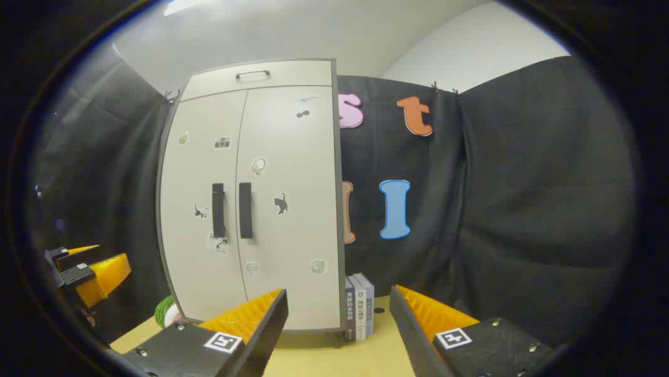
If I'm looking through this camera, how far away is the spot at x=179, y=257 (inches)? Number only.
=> 16.4
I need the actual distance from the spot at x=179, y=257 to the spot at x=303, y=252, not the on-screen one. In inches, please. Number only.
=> 14.7
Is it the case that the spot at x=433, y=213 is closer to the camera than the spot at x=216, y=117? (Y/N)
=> N
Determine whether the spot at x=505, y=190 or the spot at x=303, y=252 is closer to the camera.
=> spot at x=303, y=252
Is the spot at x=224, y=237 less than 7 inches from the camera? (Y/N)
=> N
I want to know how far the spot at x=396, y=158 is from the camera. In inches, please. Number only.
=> 36.8
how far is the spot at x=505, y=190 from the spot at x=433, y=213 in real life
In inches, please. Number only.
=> 15.8
